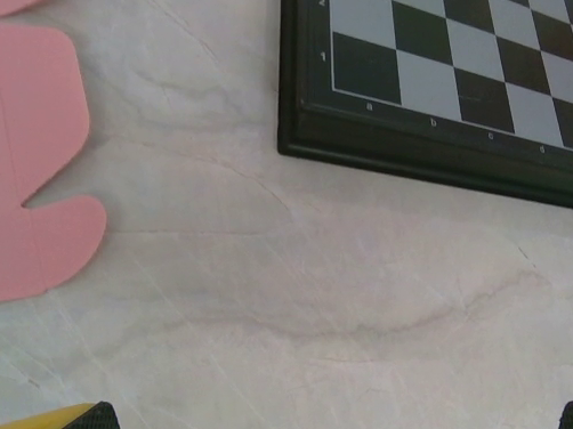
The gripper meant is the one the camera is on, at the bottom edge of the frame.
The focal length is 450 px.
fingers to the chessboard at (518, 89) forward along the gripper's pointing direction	23.8 cm
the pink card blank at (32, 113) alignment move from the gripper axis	Left: 13.9 cm; up: 4.2 cm
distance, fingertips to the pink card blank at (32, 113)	20.5 cm
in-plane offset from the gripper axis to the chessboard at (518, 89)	Right: 12.0 cm; up: 4.3 cm
